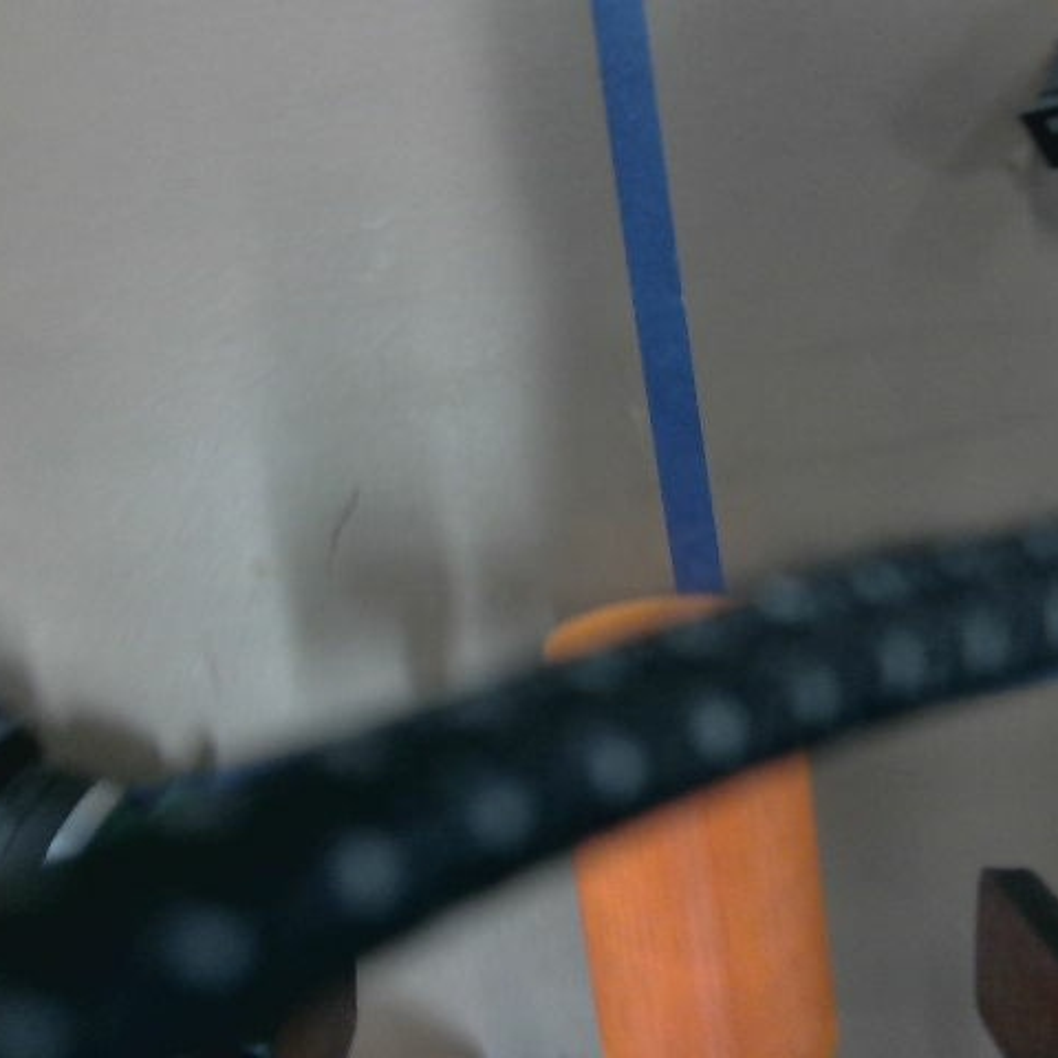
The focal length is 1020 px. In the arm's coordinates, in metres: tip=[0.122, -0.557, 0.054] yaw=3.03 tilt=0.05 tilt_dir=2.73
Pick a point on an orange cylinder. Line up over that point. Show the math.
Orange cylinder: pixel (699, 893)
Going straight down, the gripper lands at: (644, 850)
Error right in the image ≈ 0.009 m
Error up in the image ≈ -0.008 m
Image right, in the arm's axes = (cos(yaw), sin(yaw)) = (cos(3.03), sin(3.03)) = (-0.994, 0.111)
Image up, in the arm's axes = (-sin(yaw), cos(yaw)) = (-0.111, -0.994)
Move = error right × image right + error up × image up = 0.009 × (-0.994, 0.111) + (-0.008) × (-0.111, -0.994) = (-0.008, 0.009) m
Goal = tip + move = (0.122, -0.557) + (-0.008, 0.009) = (0.114, -0.548) m
Distance to move = √((-0.008)² + 0.009²) = 0.012 m
Lined up already (within 0.02 m)? 0.012 < 0.02, so yes
